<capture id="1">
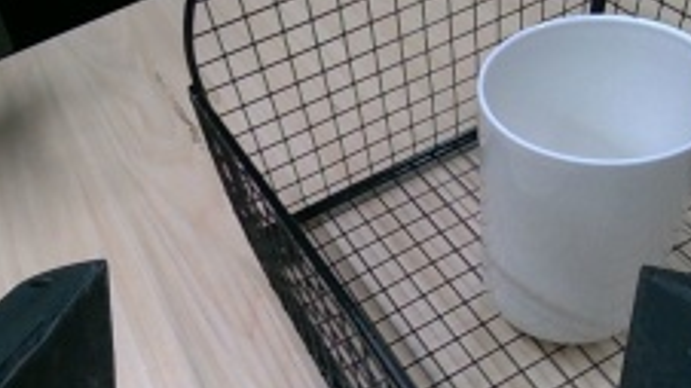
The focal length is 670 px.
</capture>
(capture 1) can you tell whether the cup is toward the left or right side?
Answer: Right.
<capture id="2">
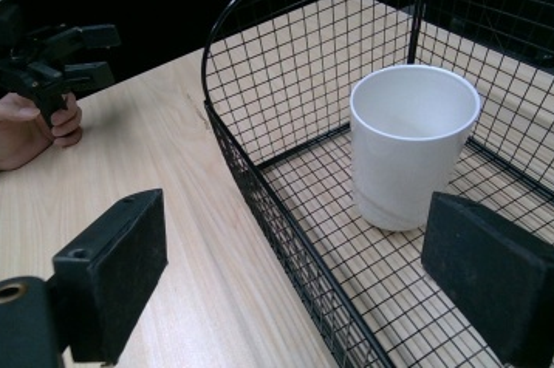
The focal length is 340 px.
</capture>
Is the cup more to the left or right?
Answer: Right.
